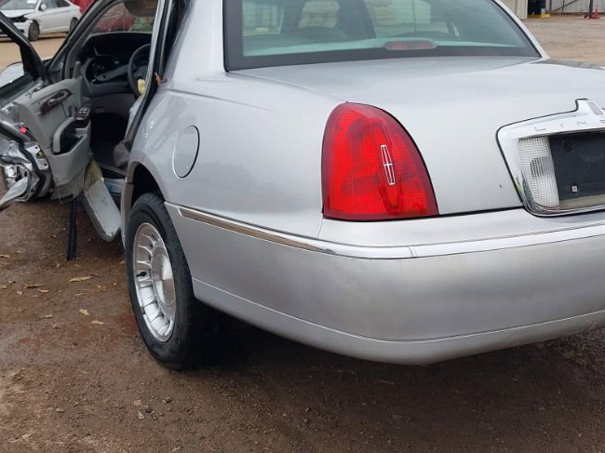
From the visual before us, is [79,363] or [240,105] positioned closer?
[240,105]

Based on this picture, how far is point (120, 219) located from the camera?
429cm

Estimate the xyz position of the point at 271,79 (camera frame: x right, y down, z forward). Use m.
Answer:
(-0.11, -0.51, 2.74)

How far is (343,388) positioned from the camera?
3.16 meters

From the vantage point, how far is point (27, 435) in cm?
286

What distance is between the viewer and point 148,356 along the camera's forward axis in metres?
3.45

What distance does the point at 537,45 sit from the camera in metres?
3.57

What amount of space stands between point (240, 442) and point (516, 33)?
2184mm

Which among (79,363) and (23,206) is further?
(23,206)

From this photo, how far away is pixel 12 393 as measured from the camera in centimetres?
316

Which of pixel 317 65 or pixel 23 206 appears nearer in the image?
pixel 317 65

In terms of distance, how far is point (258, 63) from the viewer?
117 inches

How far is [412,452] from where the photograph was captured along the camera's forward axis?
2722 mm

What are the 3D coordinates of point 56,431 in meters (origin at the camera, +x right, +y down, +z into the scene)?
(-0.88, 0.73, 2.89)

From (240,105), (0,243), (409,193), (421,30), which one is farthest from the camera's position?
(0,243)

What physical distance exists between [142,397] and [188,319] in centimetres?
37

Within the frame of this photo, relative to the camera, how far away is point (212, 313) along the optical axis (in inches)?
120

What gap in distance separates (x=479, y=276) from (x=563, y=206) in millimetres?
398

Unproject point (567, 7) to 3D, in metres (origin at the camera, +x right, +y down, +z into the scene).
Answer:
(13.74, -11.34, 40.30)

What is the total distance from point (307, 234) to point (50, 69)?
367cm

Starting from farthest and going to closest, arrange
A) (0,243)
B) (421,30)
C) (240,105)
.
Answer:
(0,243), (421,30), (240,105)

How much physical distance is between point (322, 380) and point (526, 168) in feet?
4.35

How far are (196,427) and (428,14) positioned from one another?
2.00m
